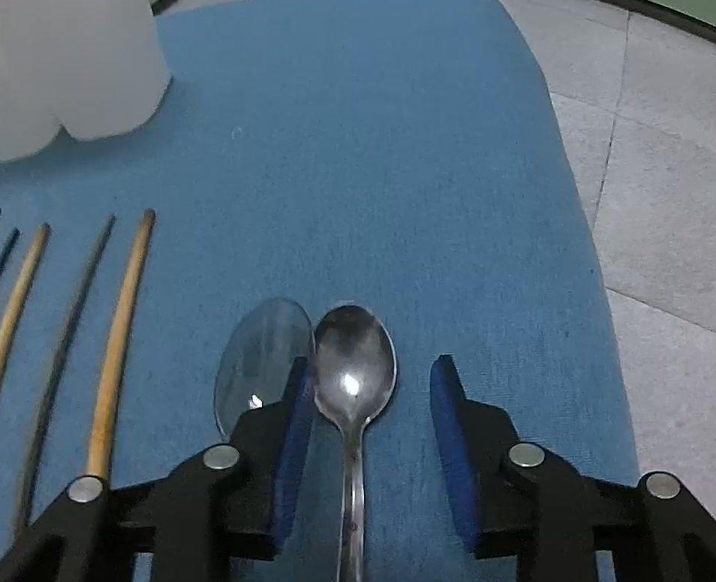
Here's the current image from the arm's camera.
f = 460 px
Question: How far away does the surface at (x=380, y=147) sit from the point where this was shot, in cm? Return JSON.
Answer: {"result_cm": 19.6}

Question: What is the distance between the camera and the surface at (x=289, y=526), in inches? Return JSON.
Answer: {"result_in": 3.1}

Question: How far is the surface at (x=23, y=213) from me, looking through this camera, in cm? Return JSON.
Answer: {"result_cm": 20.6}

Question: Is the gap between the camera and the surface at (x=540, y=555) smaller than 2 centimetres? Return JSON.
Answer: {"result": false}

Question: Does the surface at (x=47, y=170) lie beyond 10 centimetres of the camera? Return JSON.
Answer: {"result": true}

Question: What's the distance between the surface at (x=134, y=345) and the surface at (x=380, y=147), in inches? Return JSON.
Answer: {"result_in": 5.2}

